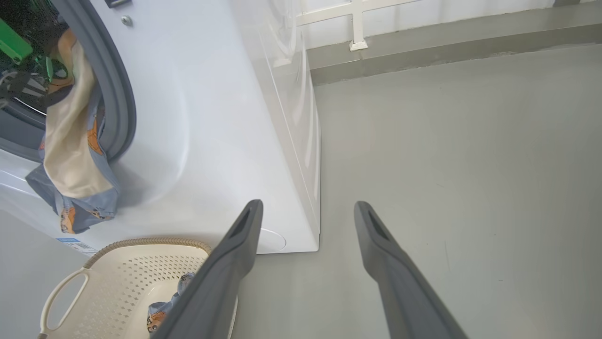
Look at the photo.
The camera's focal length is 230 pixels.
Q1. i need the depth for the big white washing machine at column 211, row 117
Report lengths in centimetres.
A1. I'd estimate 23.1 cm.

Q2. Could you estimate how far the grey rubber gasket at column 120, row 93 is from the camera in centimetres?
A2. Around 23.7 cm.

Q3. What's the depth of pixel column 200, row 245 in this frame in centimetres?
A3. Its depth is about 37.8 cm.

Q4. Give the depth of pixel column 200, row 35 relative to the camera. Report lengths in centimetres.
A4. Pixel column 200, row 35 sits about 17.6 cm away.

